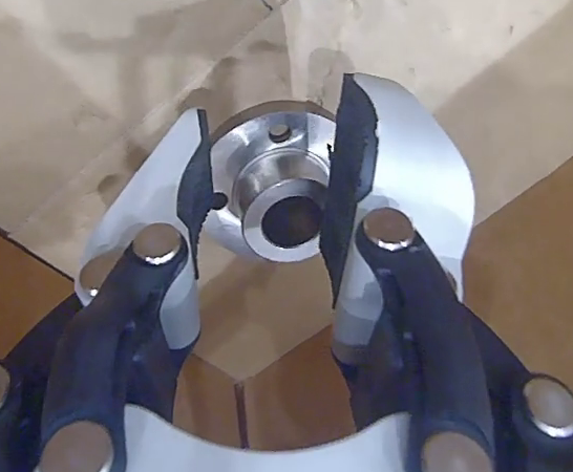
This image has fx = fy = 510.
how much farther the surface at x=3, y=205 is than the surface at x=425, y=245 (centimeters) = 6.8
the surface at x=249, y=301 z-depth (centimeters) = 20.7
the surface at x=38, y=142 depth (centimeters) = 14.6
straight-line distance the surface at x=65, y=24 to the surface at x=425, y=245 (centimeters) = 10.7
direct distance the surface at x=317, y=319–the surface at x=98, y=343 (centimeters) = 14.9
